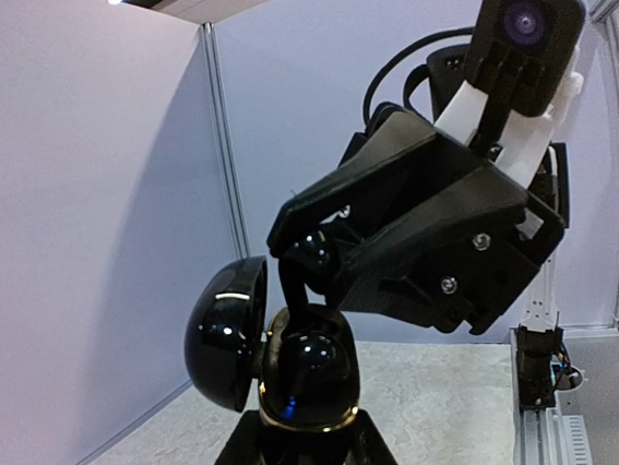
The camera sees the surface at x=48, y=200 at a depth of 0.565 m.
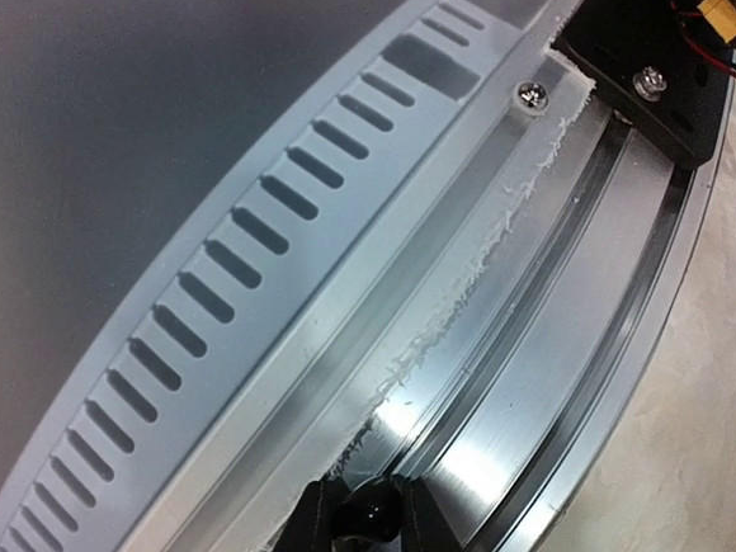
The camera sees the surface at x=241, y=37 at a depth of 0.121 m.
